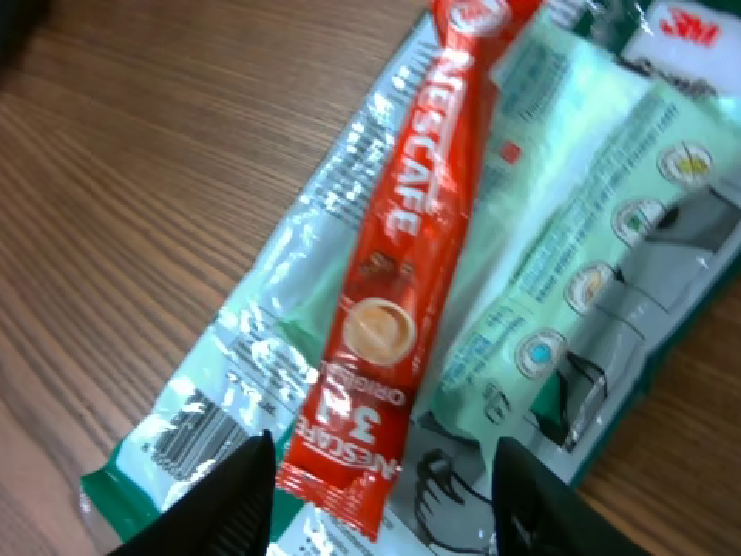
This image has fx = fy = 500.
To have a horizontal scan of the image reach the pale green packet at column 676, row 145 before the red snack packet at column 341, row 468, should it begin at the right or left edge?
Answer:
Right
If the photo is revealed on screen with a downward wipe, which of the pale green packet at column 676, row 145 or the red snack packet at column 341, row 468 shows up first?
Answer:
The pale green packet
If someone looked at this image through the back of the sheet, on which side of the pale green packet at column 676, row 145 would they see the red snack packet at column 341, row 468, right or left?
Answer:
Right
